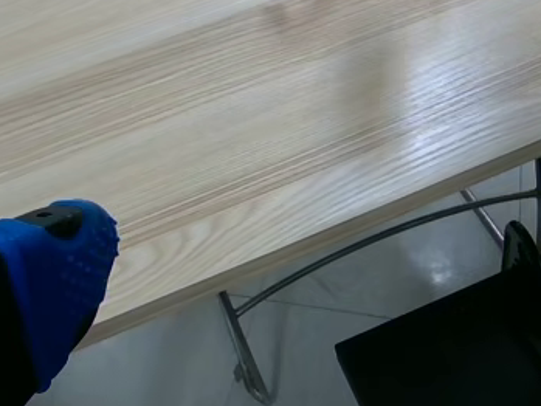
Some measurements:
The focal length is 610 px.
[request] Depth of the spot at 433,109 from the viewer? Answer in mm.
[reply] Close to 352 mm.
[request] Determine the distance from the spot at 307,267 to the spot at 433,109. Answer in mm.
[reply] Approximately 804 mm.
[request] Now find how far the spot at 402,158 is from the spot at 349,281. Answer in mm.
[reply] Somewhere around 808 mm.
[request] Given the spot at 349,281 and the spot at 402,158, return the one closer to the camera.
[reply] It's the spot at 402,158.
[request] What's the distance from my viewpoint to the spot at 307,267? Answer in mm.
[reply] 1136 mm from the camera.
